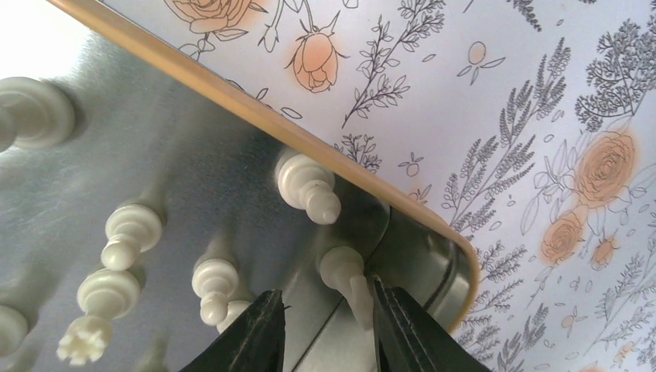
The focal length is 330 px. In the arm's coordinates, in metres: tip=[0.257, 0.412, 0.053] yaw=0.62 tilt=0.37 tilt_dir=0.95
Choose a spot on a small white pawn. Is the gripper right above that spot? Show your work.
Small white pawn: pixel (306, 180)
Going straight down, the gripper lands at: (304, 248)
Offset right in the image: about -0.001 m
Offset up in the image: about 0.031 m
Image right, in the arm's axes = (cos(yaw), sin(yaw)) = (cos(0.62), sin(0.62)) = (0.814, 0.581)
Image up, in the arm's axes = (-sin(yaw), cos(yaw)) = (-0.581, 0.814)
Move = offset right * image right + offset up * image up = -0.001 * (0.814, 0.581) + 0.031 * (-0.581, 0.814) = (-0.019, 0.025) m
Target = tip + move = (0.257, 0.412) + (-0.019, 0.025) = (0.238, 0.437) m
Length of the move = sqrt((-0.019)^2 + 0.025^2) = 0.031 m
Lined up (within 0.02 m)? 0.031 >= 0.02, so no
